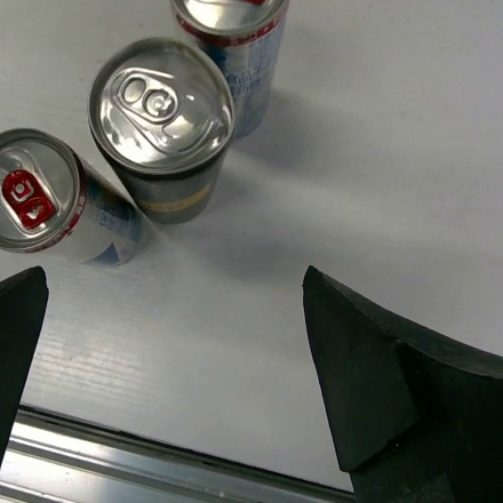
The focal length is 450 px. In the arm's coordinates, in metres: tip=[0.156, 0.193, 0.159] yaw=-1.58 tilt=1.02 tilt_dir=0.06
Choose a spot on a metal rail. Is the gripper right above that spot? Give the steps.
Metal rail: pixel (158, 468)
Going straight down, the gripper lands at: (209, 287)
Offset right in the image: about -0.034 m
Offset up in the image: about -0.115 m
Image right, in the arm's axes = (cos(yaw), sin(yaw)) = (cos(-1.58), sin(-1.58)) = (-0.009, -1.000)
Image up, in the arm's axes = (-sin(yaw), cos(yaw)) = (1.000, -0.009)
Move = offset right * image right + offset up * image up = -0.034 * (-0.009, -1.000) + (-0.115) * (1.000, -0.009) = (-0.115, 0.035) m
Goal = tip + move = (0.156, 0.193) + (-0.115, 0.035) = (0.041, 0.228) m
Length of the move = sqrt((-0.115)^2 + 0.035^2) = 0.120 m
Lined up (within 0.02 m)? 0.120 >= 0.02, so no
